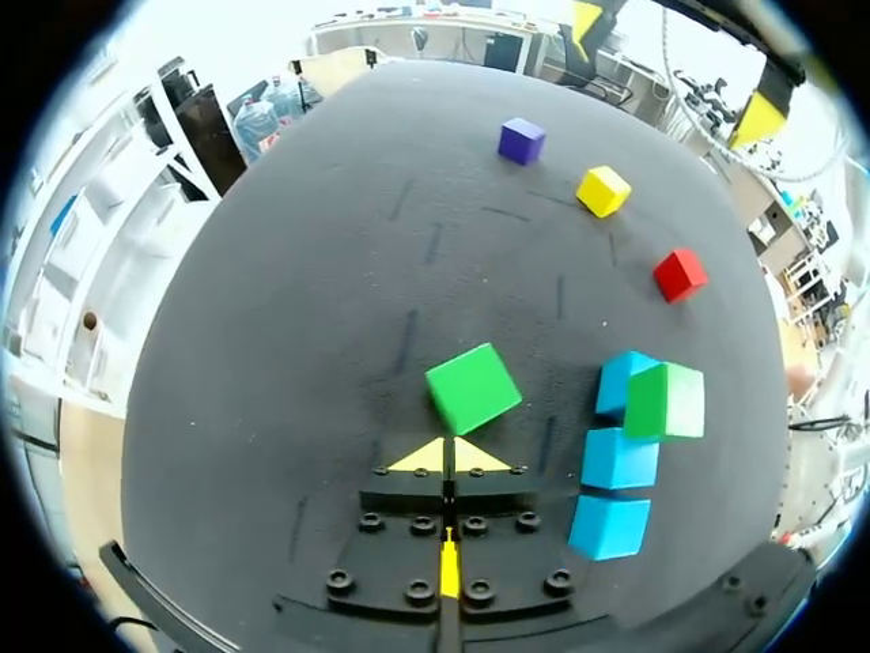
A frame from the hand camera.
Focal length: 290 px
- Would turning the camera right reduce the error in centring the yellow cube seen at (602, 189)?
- yes
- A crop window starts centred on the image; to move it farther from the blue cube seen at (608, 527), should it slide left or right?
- left
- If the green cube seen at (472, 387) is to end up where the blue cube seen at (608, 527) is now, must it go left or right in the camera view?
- right
